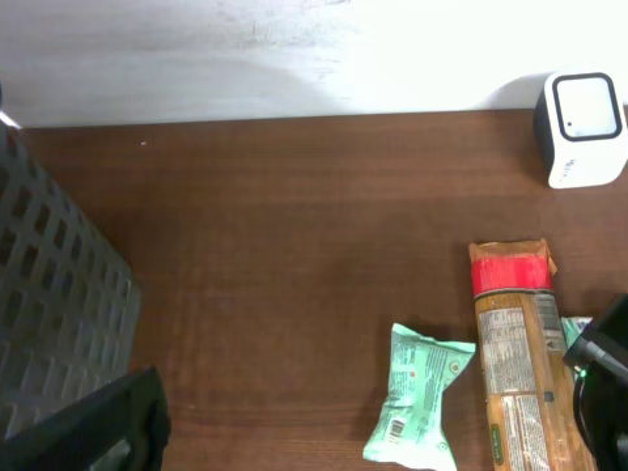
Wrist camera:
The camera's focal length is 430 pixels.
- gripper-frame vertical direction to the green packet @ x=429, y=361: down
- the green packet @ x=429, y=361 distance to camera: 16.2 inches
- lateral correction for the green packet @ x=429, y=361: right
